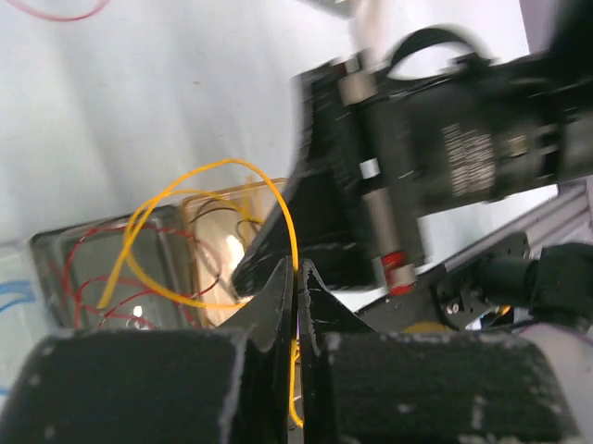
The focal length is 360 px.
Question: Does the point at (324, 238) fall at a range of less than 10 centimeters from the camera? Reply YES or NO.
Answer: NO

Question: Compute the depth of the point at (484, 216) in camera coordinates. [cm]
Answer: Approximately 48.3 centimeters.

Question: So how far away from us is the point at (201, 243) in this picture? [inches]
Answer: Somewhere near 11.6 inches.

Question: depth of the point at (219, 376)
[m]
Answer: I'd estimate 0.032 meters.

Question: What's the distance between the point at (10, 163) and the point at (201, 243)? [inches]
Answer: Best guess: 5.4 inches.

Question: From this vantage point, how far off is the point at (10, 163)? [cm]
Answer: Approximately 23.6 centimeters.

